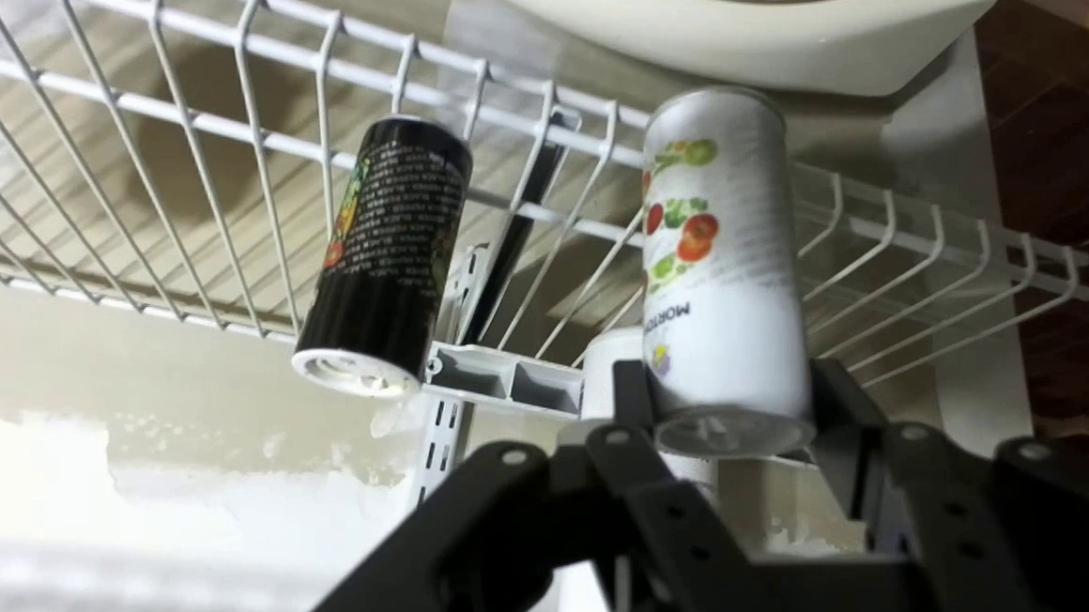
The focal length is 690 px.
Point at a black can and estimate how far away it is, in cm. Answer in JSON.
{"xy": [395, 247], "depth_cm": 22.4}
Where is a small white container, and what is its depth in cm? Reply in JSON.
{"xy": [724, 247], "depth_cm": 16.3}
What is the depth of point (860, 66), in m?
0.451
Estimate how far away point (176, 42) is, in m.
0.559
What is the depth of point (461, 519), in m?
0.101
